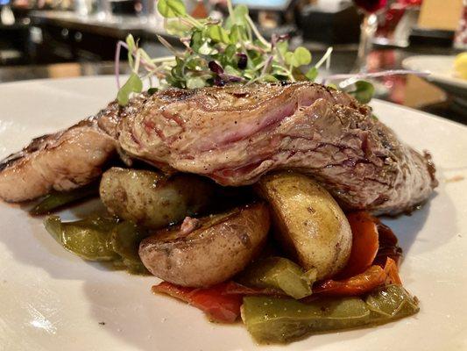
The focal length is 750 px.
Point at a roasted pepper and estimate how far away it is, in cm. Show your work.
Location: (322, 313)
Opposite edges: (244, 322), (417, 303)
Apparent size = √((417 - 244)² + (322 - 303)²) = 174 px
Actual size ≈ 5.9 cm
Depth = focal length · actual size / apparent size = 750 · 5.9 / 174 = 25.4 cm
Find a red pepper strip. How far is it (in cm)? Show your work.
Location: (207, 300)
Opposite edges: (152, 286), (239, 309)
Apparent size = √((239 - 152)² + (309 - 286)²) = 90 px
Actual size ≈ 3.2 cm
Depth = focal length · actual size / apparent size = 750 · 3.2 / 90 = 26.7 cm
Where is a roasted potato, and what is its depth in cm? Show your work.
Location: (207, 247)
Opposite edges: (146, 267), (268, 226)
Apparent size = √((268 - 146)² + (267 - 226)²) = 129 px
Actual size ≈ 4.6 cm
Depth = focal length · actual size / apparent size = 750 · 4.6 / 129 = 26.7 cm
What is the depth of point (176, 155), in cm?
27.0
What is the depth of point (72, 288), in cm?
26.9
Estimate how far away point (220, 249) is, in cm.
26.2
